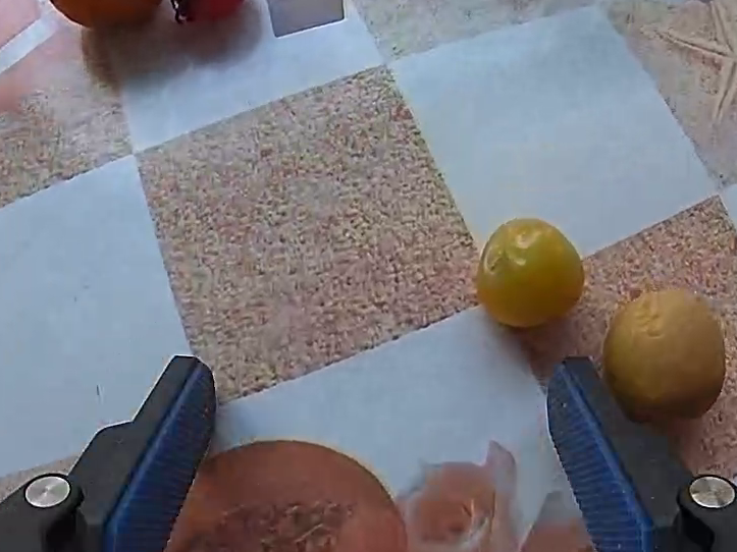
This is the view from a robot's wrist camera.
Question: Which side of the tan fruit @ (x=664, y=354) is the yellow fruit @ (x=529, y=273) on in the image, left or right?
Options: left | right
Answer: left

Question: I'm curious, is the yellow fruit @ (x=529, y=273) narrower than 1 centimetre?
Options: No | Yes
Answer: No

